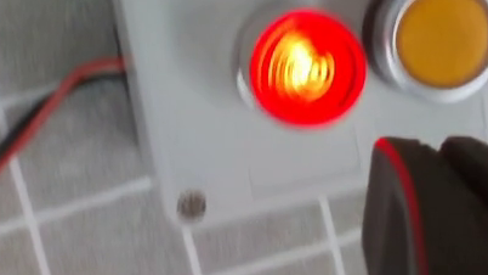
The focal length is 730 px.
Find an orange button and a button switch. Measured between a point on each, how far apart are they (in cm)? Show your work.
Orange button: pixel (444, 37), depth ≈ 16.5 cm
Button switch: pixel (306, 67), depth ≈ 15.7 cm
Difference in the image plane ≈ 3.3 cm
Depth difference = 16.5 - 15.7 = 0.8 cm
Total distance = sqrt(difference in the image plane^2 + depth difference^2) = sqrt(3.3^2 + 0.8^2) = 3.4 cm
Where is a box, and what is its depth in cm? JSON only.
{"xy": [255, 141], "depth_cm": 17.5}
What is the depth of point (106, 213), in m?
0.24
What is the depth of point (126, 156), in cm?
23.9
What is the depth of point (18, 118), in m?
0.23
